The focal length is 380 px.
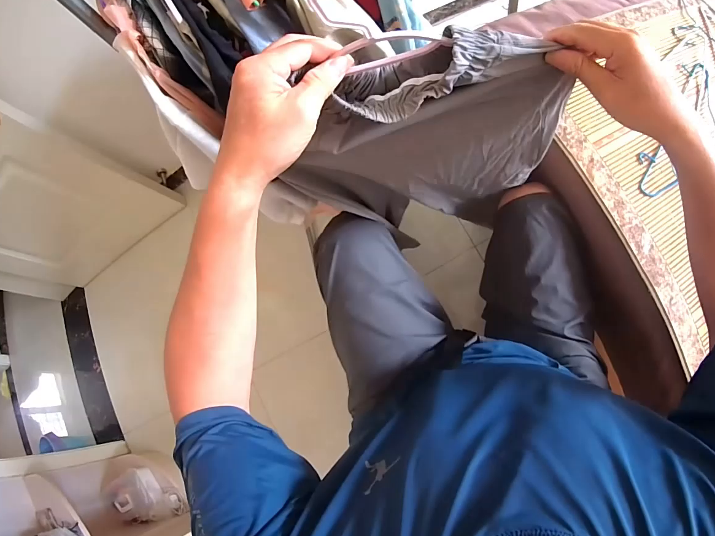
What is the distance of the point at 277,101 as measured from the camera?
0.242m

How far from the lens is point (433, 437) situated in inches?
11.34

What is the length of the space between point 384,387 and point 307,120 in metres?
0.416

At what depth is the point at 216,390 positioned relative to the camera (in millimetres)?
311

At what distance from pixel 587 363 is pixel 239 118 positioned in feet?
1.814

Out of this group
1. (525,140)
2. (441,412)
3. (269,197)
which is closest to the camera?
(441,412)

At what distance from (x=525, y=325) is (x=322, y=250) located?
0.354 meters

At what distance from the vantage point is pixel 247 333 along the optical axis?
33.7 centimetres

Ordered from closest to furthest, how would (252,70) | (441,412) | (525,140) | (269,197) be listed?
(252,70) → (441,412) → (525,140) → (269,197)

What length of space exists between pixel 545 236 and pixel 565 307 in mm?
115

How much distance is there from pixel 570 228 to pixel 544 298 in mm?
122

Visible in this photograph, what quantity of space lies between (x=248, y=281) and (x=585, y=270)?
19.58 inches

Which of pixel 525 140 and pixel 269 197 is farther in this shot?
pixel 269 197

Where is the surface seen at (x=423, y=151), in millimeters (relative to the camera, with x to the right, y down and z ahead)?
(73, -129, 400)

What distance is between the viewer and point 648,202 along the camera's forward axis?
17.58 inches

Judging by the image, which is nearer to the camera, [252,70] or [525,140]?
[252,70]

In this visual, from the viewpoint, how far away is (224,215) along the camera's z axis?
0.267 m

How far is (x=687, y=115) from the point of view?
20.6cm

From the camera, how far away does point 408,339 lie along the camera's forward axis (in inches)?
23.12

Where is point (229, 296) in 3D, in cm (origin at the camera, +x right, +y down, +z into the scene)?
(-10.6, 2.4, 30.0)

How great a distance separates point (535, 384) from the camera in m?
0.344

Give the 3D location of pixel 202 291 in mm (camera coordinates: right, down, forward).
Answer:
(-125, 20, 286)

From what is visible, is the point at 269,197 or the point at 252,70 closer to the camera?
the point at 252,70
